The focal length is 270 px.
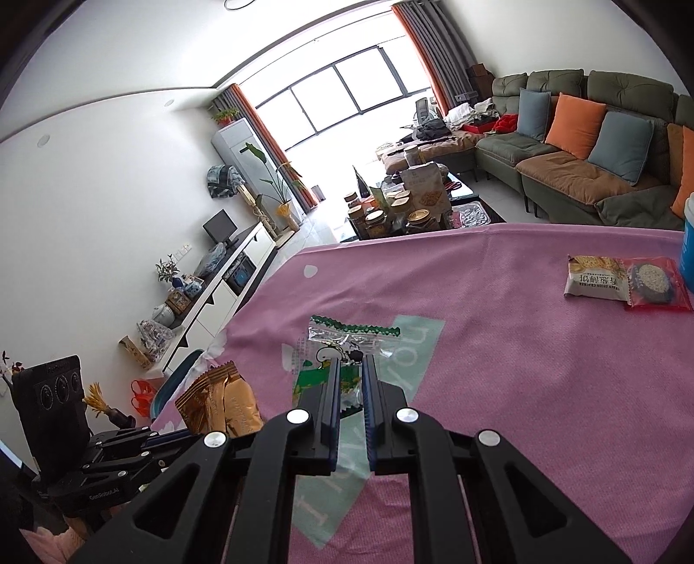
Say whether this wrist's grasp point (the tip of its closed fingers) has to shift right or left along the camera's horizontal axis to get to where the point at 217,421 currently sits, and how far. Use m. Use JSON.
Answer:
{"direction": "left", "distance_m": 0.092}

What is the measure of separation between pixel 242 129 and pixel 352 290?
358.2 cm

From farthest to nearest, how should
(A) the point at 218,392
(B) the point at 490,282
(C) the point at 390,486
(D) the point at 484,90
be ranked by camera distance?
(D) the point at 484,90
(B) the point at 490,282
(A) the point at 218,392
(C) the point at 390,486

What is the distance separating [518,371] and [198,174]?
132.93 inches

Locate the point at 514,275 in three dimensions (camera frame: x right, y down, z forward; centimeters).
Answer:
(14.6, -2.2, 20.3)

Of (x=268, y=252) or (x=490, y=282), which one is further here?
(x=268, y=252)

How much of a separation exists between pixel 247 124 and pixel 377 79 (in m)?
2.538

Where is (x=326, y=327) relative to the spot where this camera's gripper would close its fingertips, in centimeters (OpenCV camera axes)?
(-1.3, -2.3, 0.6)

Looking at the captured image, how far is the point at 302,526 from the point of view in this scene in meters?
0.128

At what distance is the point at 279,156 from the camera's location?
10.494 ft

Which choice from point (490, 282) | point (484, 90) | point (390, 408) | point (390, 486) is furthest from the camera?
point (484, 90)

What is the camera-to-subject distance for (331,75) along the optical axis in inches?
136.90

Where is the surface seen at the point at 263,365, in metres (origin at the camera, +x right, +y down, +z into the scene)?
(-0.094, 0.071, 0.273)

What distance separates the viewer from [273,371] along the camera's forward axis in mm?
260

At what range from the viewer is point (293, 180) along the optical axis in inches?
132.50

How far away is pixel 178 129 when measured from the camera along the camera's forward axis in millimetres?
2241

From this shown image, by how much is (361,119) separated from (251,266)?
11.461 feet

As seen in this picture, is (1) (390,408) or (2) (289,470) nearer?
(2) (289,470)

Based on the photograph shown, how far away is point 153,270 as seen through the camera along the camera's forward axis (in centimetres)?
176.9

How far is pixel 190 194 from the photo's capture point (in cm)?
234.7

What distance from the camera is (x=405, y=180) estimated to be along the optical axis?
0.985m

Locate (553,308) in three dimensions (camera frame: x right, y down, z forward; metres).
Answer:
(0.157, 0.006, 0.161)

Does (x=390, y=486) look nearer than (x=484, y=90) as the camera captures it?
Yes

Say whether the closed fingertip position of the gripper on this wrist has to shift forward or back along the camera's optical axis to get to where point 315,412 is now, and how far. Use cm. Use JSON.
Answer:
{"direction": "back", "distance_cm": 4.7}

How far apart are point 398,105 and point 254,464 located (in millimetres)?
5150

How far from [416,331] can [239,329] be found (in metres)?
0.249

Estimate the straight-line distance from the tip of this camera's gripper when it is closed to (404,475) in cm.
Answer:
7.5
